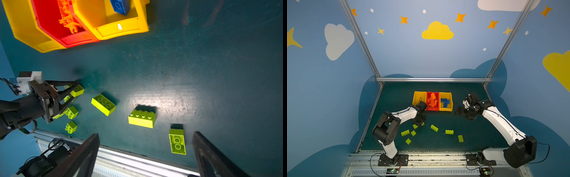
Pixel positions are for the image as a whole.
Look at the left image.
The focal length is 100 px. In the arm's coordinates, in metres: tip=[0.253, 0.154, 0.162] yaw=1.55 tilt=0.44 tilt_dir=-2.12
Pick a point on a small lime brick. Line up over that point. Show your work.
Small lime brick: pixel (79, 90)
Spot straight below the gripper: (165, 88)
Error right in the image ≈ -0.272 m
Error up in the image ≈ -0.034 m
Image right, in the arm's axes = (cos(yaw), sin(yaw)) = (cos(1.55), sin(1.55)) = (0.021, 1.000)
Image up, in the arm's axes = (-sin(yaw), cos(yaw)) = (-1.000, 0.021)
Move = error right × image right + error up × image up = -0.272 × (0.021, 1.000) + (-0.034) × (-1.000, 0.021) = (0.028, -0.273) m
Target = tip + move = (0.253, 0.154) + (0.028, -0.273) = (0.281, -0.119) m
Length of the move = √(0.028² + (-0.273)²) = 0.274 m
Lined up already (within 0.02 m)? 0.274 ≥ 0.02, so no
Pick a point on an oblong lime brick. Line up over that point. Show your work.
Oblong lime brick: pixel (177, 141)
Spot straight below the gripper: (165, 88)
Error right in the image ≈ 0.036 m
Error up in the image ≈ -0.108 m
Image right, in the arm's axes = (cos(yaw), sin(yaw)) = (cos(1.55), sin(1.55)) = (0.021, 1.000)
Image up, in the arm's axes = (-sin(yaw), cos(yaw)) = (-1.000, 0.021)
Move = error right × image right + error up × image up = 0.036 × (0.021, 1.000) + (-0.108) × (-1.000, 0.021) = (0.109, 0.034) m
Target = tip + move = (0.253, 0.154) + (0.109, 0.034) = (0.362, 0.188) m
Length of the move = √(0.109² + 0.034²) = 0.114 m
Lined up already (within 0.02 m)? 0.114 ≥ 0.02, so no
